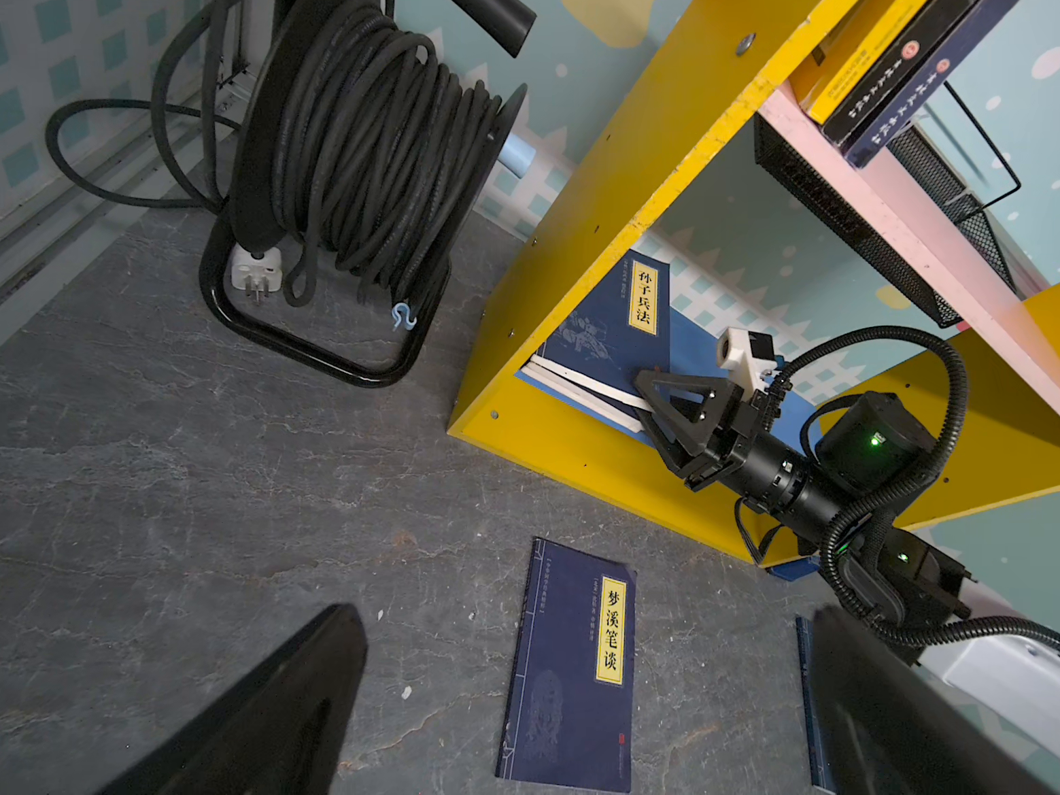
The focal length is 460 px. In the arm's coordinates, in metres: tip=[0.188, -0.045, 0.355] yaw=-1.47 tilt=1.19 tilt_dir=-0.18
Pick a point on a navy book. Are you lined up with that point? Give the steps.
Navy book: at (567, 736)
Spot straight below the gripper: (302, 704)
Error right in the picture ≈ 0.222 m
Error up in the picture ≈ -0.018 m
Picture right, in the arm's axes = (cos(yaw), sin(yaw)) = (cos(-1.47), sin(-1.47)) = (0.101, -0.995)
Picture up, in the arm's axes = (-sin(yaw), cos(yaw)) = (0.995, 0.101)
Move = error right × picture right + error up × picture up = 0.222 × (0.101, -0.995) + (-0.018) × (0.995, 0.101) = (0.005, -0.223) m
Goal = tip + move = (0.188, -0.045) + (0.005, -0.223) = (0.193, -0.268) m
Length of the move = √(0.005² + (-0.223)²) = 0.223 m
Lined up (within 0.02 m)? 0.223 ≥ 0.02, so no
